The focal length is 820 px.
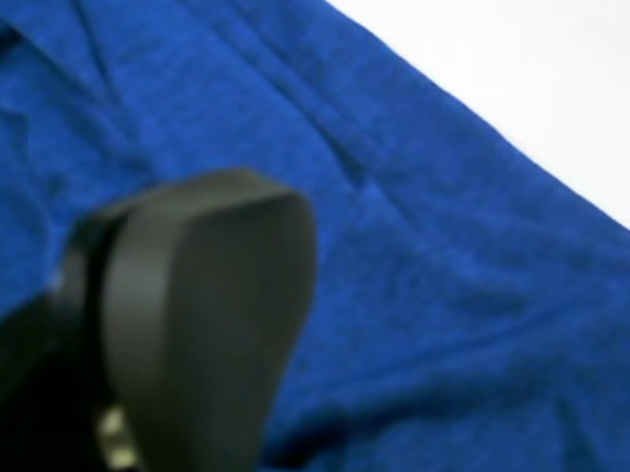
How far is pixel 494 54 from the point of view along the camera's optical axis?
0.240 meters

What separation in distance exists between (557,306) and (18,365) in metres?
0.155

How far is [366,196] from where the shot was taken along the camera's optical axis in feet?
0.785

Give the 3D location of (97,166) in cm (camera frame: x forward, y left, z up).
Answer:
(28.0, 6.5, 2.1)

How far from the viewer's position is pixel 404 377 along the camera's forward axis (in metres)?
0.216

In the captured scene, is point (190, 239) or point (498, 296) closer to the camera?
point (190, 239)

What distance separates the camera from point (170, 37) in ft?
0.932

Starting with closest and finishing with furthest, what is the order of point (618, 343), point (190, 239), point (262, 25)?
1. point (190, 239)
2. point (618, 343)
3. point (262, 25)

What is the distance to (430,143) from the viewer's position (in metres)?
0.237

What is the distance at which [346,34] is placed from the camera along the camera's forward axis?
258 mm

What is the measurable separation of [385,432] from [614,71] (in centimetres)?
12.0

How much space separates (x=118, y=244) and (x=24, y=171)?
21.8 cm

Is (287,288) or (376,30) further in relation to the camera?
(376,30)

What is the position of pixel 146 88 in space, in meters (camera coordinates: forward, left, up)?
(0.282, 0.051, 0.046)

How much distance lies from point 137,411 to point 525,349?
141 mm

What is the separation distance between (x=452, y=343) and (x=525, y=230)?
0.037m

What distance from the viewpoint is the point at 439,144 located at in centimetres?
23.6

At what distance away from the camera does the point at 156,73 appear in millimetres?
282

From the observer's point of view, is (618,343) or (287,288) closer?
(287,288)

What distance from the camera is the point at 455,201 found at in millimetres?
228

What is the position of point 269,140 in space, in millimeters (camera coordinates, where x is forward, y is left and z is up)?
(258, 12, 29)

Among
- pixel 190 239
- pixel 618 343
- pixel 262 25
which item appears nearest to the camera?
pixel 190 239
